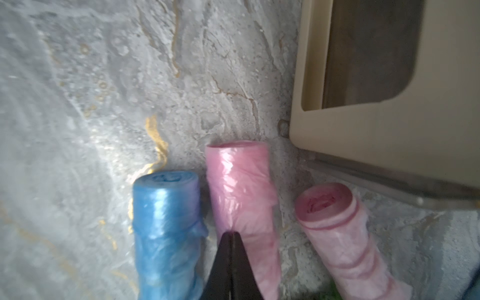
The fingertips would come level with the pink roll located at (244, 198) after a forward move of 1.0 cm.
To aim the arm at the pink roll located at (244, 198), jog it 0.6 cm right and 2.2 cm up.
